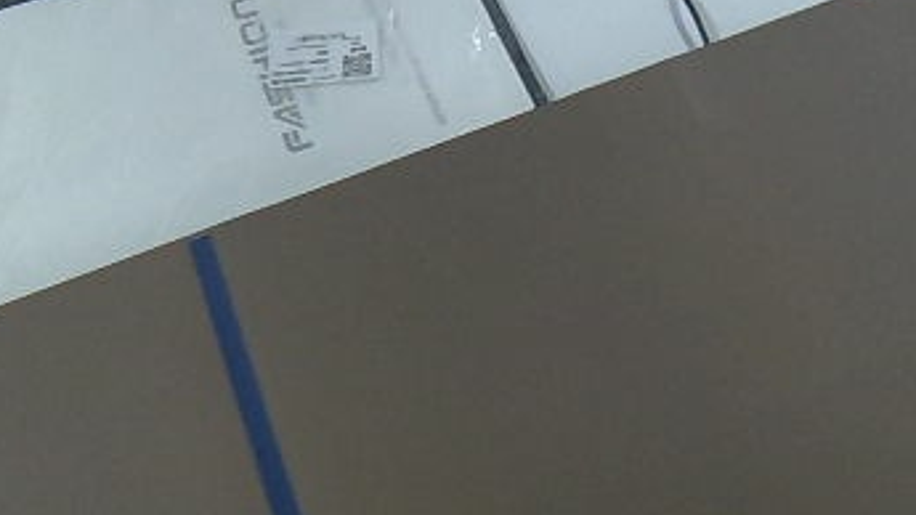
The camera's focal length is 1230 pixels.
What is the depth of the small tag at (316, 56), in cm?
67.2
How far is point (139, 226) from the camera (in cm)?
62.4
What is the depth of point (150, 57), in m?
0.673
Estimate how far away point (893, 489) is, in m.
0.435
